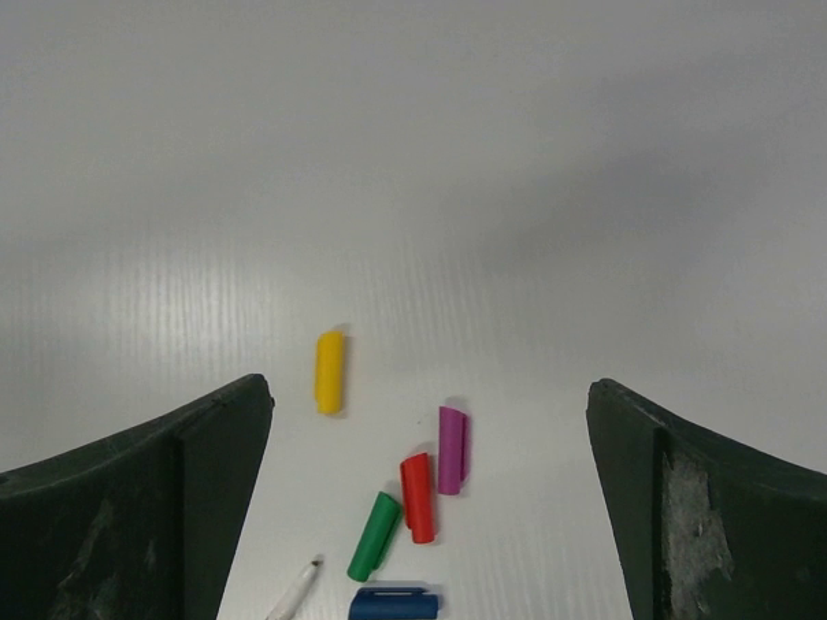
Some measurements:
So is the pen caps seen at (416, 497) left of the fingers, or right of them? left
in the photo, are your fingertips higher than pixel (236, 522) yes
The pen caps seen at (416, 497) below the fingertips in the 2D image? yes
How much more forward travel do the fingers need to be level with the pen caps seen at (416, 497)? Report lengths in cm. ~1.8 cm
